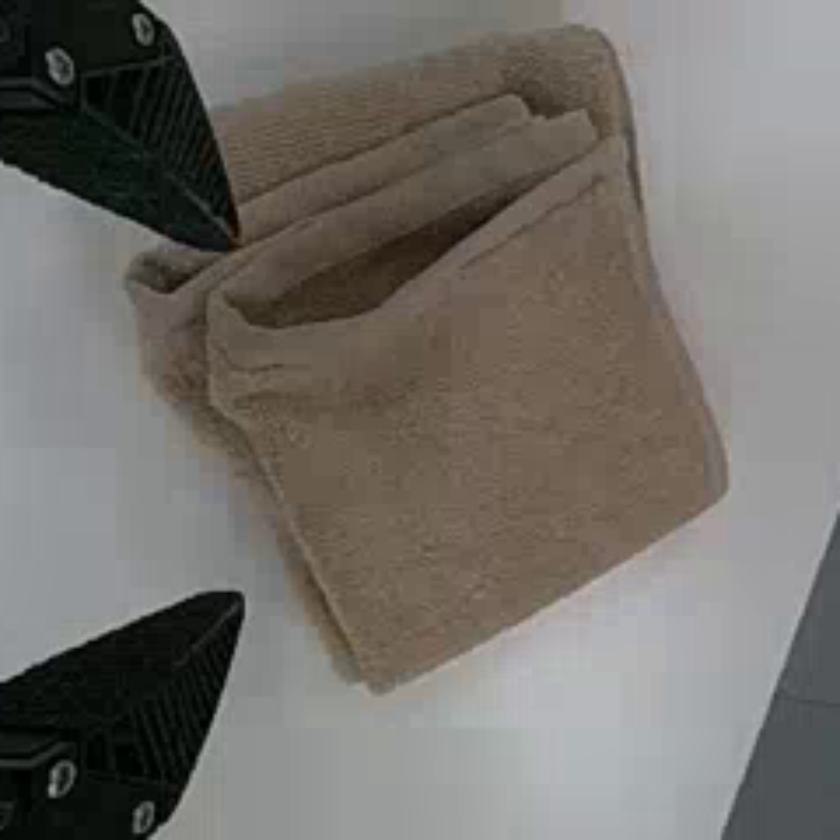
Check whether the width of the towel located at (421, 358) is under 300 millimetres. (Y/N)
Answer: Y.
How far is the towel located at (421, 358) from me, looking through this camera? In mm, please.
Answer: About 257 millimetres.
